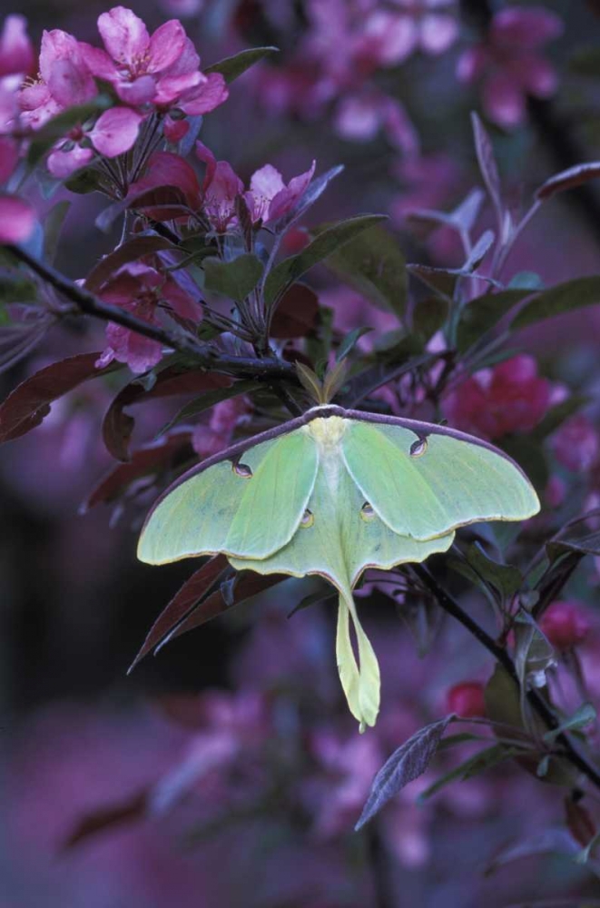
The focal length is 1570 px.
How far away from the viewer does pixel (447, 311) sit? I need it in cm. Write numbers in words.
Forty-seven centimetres.
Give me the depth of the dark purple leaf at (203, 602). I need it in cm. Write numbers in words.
Forty centimetres.
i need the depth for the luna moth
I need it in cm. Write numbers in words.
Thirty-nine centimetres.
